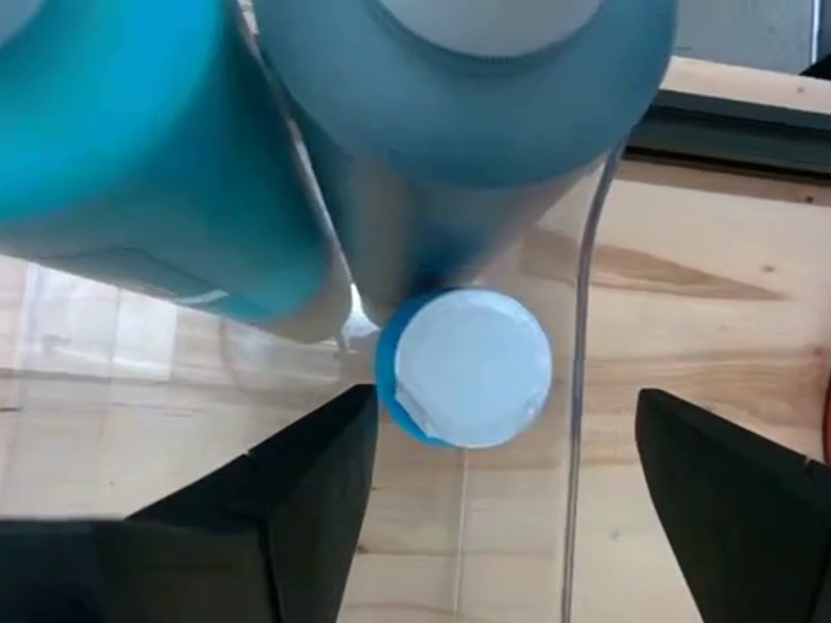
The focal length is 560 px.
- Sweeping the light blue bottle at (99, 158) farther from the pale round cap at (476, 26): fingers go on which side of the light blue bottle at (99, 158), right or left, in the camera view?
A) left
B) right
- B
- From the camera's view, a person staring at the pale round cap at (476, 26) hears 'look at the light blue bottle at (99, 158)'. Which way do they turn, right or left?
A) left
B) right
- A
